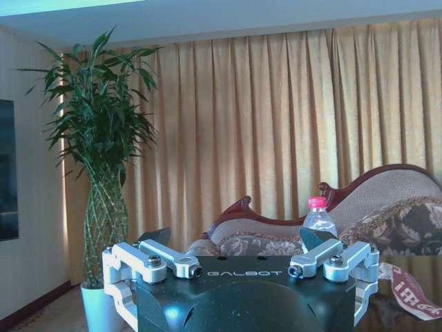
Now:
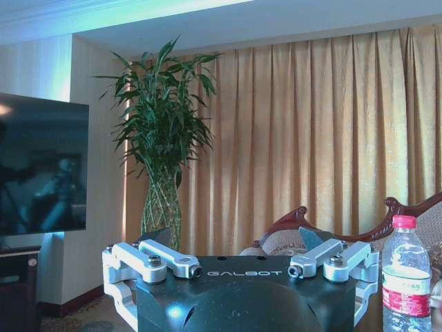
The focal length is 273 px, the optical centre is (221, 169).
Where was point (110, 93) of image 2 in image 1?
[39, 87]
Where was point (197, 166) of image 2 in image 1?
[141, 162]
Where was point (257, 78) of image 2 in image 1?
[198, 72]
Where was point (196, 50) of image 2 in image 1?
[134, 43]
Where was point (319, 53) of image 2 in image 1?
[256, 49]
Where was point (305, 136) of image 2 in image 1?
[247, 129]
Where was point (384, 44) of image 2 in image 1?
[313, 43]
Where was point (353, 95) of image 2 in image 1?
[288, 89]
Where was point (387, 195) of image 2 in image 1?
[321, 180]
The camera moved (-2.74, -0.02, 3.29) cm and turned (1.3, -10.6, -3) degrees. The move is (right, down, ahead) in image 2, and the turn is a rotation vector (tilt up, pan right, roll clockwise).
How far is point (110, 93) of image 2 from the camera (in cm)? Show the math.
Same point in image 1: (39, 87)
Lens distortion: small
Corrected for the turn = (39, 87) rotated by (-1.3, 10.6, 3) degrees = (109, 94)
Parallax in x = 109 − 110 = -1 px, too small to triangulate
Depth ≈ 266.4 cm
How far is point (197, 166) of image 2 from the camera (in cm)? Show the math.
Same point in image 1: (141, 162)
Lens distortion: small
Corrected for the turn = (141, 162) rotated by (-1.3, 10.6, 3) degrees = (194, 166)
Parallax in x = 194 − 197 = -3 px, too small to triangulate
Depth ≈ 271.8 cm
